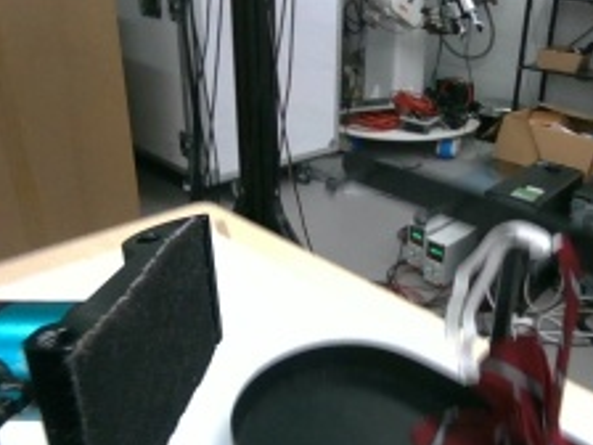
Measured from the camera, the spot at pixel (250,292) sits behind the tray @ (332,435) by 17.9cm.
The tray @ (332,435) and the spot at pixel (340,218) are 193.7cm apart.
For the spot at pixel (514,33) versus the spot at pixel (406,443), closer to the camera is the spot at pixel (406,443).
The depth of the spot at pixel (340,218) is 232.8cm.
